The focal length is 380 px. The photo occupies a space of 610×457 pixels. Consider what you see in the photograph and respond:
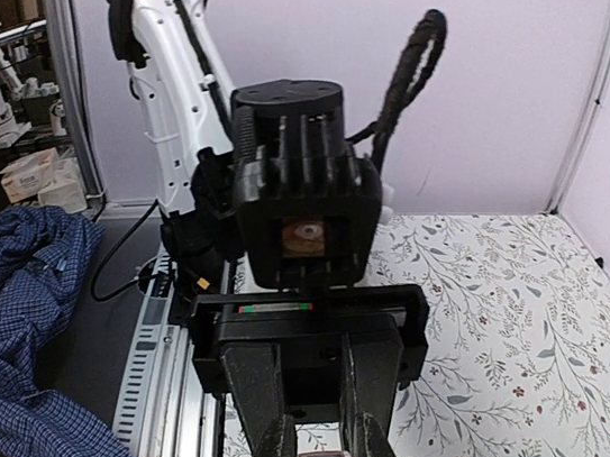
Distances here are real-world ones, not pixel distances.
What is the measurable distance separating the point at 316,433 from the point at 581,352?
0.586 meters

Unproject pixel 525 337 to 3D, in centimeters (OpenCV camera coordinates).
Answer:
(32.8, 16.2, 49.1)

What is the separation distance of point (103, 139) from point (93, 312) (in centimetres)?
33.0

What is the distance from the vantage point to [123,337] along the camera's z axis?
19.00 inches

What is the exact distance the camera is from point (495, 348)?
0.479 meters

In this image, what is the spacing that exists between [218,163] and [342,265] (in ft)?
0.605

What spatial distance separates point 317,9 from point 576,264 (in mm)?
665

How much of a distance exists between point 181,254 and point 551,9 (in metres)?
0.754

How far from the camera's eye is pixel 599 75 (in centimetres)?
58.4

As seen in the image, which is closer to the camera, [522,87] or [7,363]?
[7,363]

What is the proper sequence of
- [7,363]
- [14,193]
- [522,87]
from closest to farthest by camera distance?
[7,363]
[522,87]
[14,193]

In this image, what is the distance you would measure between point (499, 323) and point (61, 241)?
738 mm

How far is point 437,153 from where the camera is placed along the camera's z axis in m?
0.717

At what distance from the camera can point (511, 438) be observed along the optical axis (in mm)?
370

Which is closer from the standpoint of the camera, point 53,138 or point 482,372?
point 482,372

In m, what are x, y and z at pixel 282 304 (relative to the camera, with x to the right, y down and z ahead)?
(-0.009, 0.030, 0.150)

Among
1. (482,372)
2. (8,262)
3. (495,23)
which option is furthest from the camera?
(495,23)

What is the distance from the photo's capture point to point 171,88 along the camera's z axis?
0.937 feet

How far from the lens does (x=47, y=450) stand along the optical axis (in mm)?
297

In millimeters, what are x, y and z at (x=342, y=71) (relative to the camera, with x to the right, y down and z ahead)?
(61, -266, 610)

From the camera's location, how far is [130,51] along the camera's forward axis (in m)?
0.330

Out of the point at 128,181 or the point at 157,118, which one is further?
the point at 128,181

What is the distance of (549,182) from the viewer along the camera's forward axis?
766 millimetres
